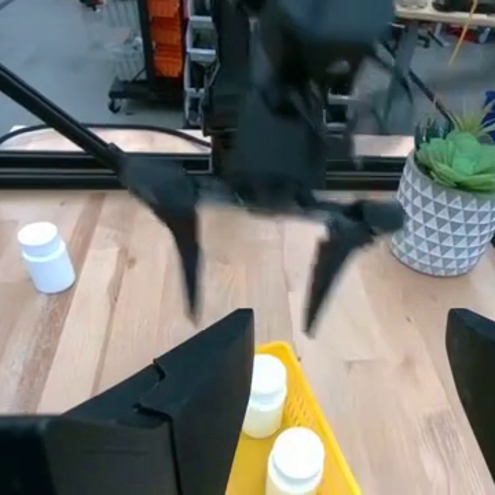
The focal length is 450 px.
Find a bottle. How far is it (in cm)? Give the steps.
Location: (46, 255)
Opposite edges: (34, 223), (58, 292)
Apparent size = sqrt((58 - 34)^2 + (292 - 223)^2) = 73 px
Real size ≈ 7.6 cm
Depth = focal length * real size / apparent size = 450 * 7.6 / 73 = 46.8 cm
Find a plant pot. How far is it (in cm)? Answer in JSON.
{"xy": [439, 245], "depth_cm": 52.3}
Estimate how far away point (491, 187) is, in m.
0.47
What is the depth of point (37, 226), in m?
0.45
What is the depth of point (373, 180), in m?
0.69
